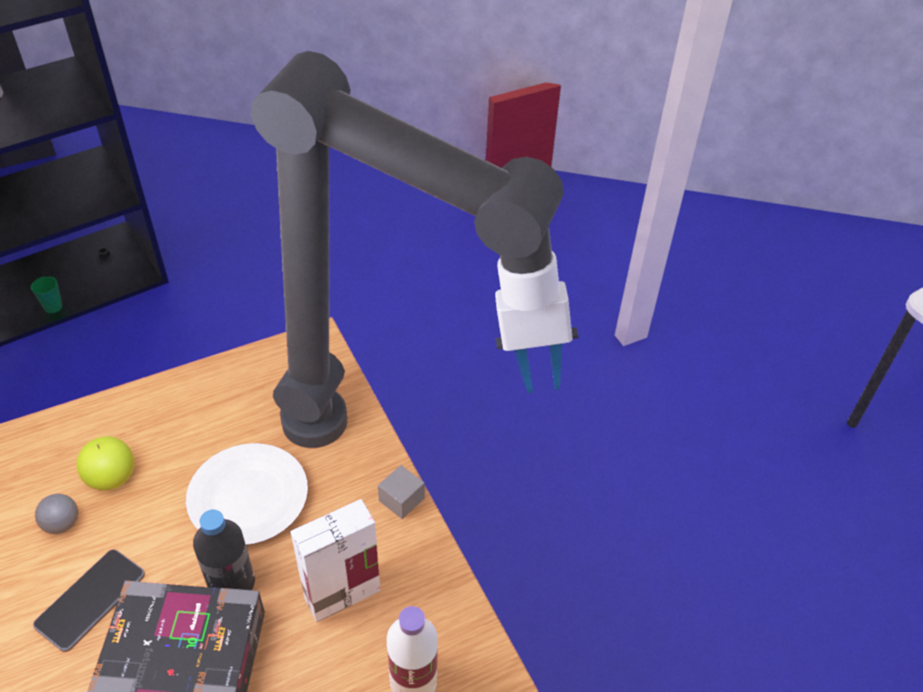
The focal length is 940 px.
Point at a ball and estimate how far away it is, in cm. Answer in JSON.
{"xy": [56, 514], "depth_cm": 130.2}
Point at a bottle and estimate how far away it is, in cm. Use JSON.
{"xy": [223, 552], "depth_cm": 119.0}
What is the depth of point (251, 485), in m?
1.398
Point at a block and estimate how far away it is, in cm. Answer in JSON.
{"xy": [401, 491], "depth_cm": 135.1}
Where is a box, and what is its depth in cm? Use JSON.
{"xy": [337, 559], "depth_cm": 117.6}
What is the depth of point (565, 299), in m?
1.116
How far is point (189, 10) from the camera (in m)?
3.072
